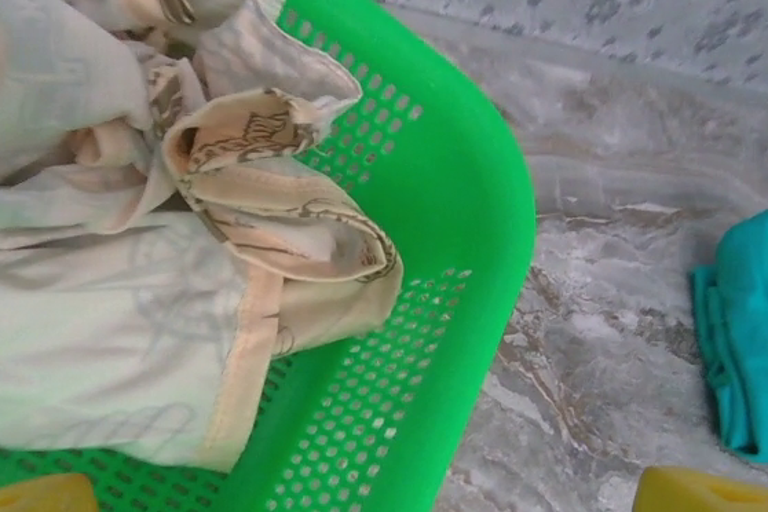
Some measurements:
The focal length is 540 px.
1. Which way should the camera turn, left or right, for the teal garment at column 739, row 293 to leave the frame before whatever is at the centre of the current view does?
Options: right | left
left
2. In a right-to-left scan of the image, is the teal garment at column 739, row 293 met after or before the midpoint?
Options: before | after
before
